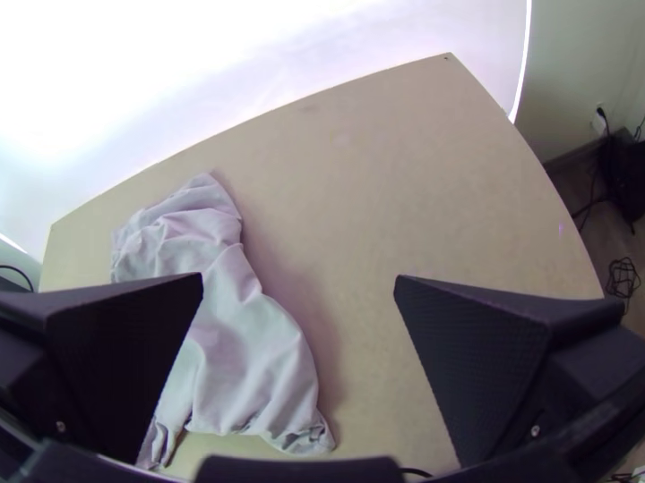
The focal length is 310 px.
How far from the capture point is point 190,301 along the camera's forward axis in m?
0.093

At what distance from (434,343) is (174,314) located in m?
0.078

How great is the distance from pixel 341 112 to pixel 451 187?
0.774 ft

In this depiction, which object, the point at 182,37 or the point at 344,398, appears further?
the point at 182,37

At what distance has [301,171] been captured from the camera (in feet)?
1.552

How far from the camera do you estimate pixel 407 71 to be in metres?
0.494

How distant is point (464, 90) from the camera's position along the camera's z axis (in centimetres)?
43.8

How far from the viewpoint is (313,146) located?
19.10 inches

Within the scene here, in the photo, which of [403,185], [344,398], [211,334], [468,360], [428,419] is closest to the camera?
[468,360]

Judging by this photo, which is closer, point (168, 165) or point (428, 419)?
point (428, 419)

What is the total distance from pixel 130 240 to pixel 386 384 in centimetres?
43.3

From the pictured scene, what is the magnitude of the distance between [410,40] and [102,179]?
816 mm

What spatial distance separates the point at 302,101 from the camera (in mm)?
541

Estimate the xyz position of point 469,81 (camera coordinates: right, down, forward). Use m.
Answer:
(0.266, -0.270, 0.442)

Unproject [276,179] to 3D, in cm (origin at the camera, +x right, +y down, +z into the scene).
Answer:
(-7.4, -9.9, 48.2)

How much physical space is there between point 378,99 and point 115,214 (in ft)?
2.037

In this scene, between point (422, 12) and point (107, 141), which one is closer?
point (422, 12)

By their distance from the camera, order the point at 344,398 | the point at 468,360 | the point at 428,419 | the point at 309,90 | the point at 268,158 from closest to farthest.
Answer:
the point at 468,360 → the point at 428,419 → the point at 344,398 → the point at 268,158 → the point at 309,90

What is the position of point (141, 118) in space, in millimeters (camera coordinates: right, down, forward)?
(-384, -255, 535)

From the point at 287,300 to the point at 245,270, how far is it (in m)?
0.067

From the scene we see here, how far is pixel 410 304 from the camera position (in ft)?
0.335

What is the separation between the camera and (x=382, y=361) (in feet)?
1.084

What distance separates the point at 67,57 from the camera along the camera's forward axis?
349mm
